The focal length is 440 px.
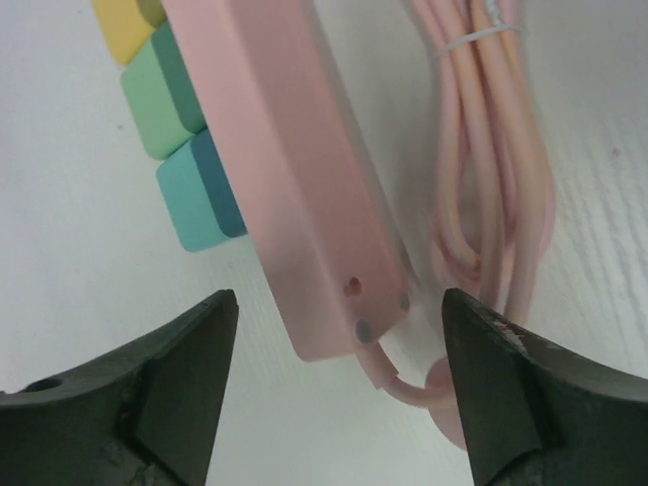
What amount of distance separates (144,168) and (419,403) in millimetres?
164

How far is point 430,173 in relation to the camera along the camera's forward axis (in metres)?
0.169

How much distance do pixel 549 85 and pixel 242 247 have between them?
141 mm

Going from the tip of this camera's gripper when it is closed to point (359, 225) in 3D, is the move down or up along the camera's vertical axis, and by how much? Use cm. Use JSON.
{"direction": "up", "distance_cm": 2.5}

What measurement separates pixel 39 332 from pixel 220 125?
7.50 inches

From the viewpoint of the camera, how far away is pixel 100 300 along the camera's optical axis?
0.773ft

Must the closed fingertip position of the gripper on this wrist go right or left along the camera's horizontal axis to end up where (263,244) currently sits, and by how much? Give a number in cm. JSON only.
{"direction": "left", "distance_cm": 2.5}

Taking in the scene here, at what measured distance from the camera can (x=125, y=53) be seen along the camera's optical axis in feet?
0.582

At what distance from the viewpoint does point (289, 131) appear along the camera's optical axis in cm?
14.0

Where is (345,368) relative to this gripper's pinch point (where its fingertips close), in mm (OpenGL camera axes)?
(4, -36, -44)

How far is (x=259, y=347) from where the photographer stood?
20.7 centimetres

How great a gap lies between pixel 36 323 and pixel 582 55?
0.296 m

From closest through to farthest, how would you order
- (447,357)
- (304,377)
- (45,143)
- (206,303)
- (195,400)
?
1. (195,400)
2. (206,303)
3. (447,357)
4. (304,377)
5. (45,143)

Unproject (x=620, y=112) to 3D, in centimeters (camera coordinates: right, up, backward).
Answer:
(10.2, 4.5, -14.5)

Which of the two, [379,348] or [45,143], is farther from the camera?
[45,143]

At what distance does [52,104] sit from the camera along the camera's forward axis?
22.8 centimetres

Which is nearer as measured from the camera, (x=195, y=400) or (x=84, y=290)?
(x=195, y=400)

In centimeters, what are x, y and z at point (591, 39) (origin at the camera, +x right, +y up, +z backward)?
(9.2, 7.0, -14.5)

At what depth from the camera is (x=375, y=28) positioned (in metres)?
0.169

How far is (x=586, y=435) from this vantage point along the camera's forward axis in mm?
60

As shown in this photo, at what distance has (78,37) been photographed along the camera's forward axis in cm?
21.6

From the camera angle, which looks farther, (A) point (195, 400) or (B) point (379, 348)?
(B) point (379, 348)

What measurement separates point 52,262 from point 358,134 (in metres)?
0.183

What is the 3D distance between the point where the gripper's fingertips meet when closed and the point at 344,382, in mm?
63

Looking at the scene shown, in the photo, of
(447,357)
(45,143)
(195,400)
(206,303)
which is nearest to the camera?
(195,400)

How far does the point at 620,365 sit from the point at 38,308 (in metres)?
0.287

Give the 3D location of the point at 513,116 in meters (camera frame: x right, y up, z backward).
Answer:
(0.060, 0.040, -0.136)
